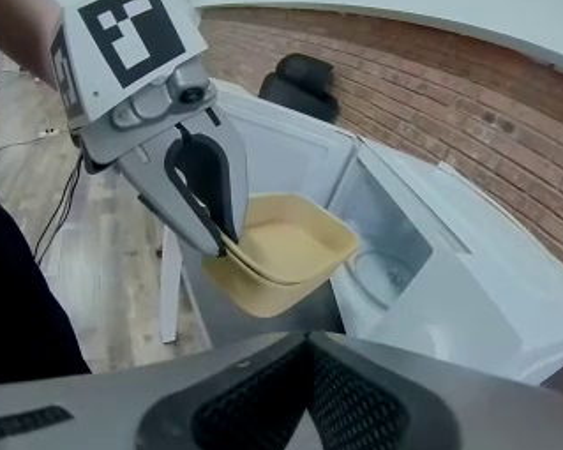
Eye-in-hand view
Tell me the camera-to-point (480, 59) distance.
Around 634 millimeters.
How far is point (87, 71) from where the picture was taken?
Around 115 millimeters.
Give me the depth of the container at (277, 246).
Around 300 millimeters.
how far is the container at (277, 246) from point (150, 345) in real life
Around 977 millimeters.
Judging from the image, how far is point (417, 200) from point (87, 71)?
Around 337 millimeters.
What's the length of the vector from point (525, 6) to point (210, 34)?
Around 3448 millimeters.
